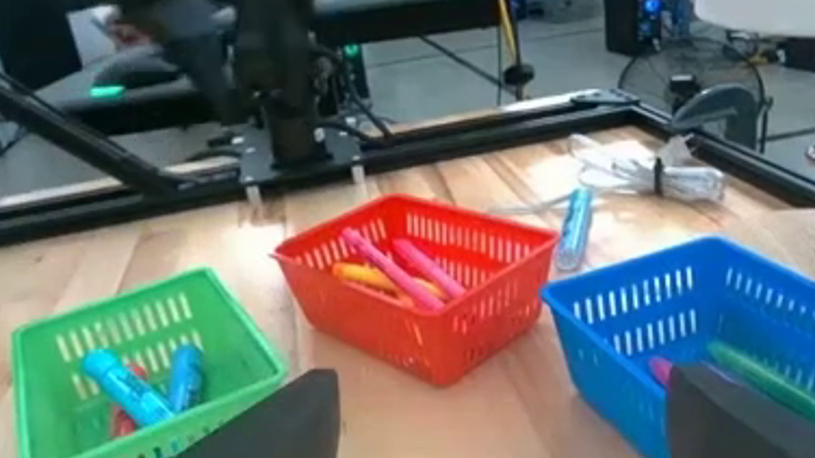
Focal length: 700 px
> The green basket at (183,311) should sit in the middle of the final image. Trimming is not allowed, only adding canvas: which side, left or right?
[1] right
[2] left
2
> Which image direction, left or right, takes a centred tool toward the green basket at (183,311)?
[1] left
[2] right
1
